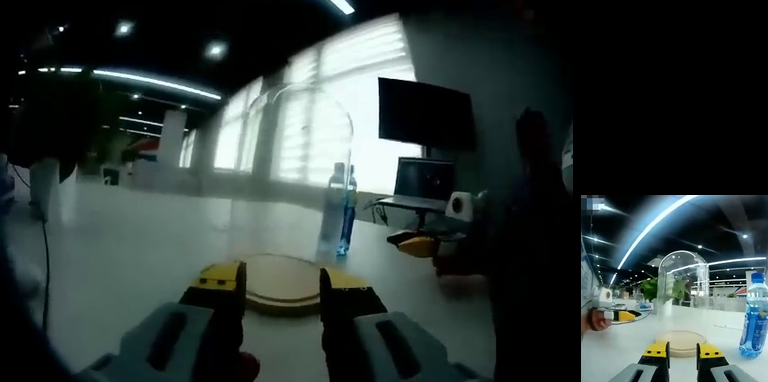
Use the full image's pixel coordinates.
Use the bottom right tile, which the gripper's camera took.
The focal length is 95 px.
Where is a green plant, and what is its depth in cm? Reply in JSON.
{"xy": [650, 287], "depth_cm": 61.1}
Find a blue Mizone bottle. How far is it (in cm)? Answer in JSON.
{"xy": [755, 317], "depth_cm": 16.0}
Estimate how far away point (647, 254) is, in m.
3.49
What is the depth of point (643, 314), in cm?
69.9
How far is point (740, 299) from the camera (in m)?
1.00
